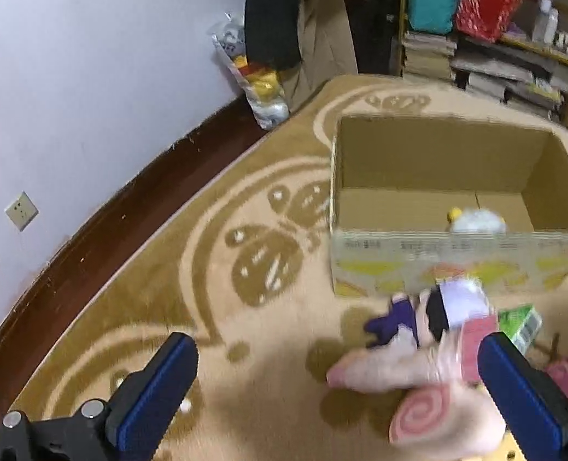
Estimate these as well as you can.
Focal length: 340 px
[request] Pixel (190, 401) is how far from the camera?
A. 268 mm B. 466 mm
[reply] A
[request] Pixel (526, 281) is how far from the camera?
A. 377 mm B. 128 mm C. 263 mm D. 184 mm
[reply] C
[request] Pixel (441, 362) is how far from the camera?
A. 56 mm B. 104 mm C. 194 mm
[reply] C
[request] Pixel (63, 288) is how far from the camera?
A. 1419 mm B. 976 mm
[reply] B
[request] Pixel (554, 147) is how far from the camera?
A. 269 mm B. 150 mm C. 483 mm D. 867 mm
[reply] A
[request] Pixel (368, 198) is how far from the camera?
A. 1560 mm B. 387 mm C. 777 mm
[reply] B
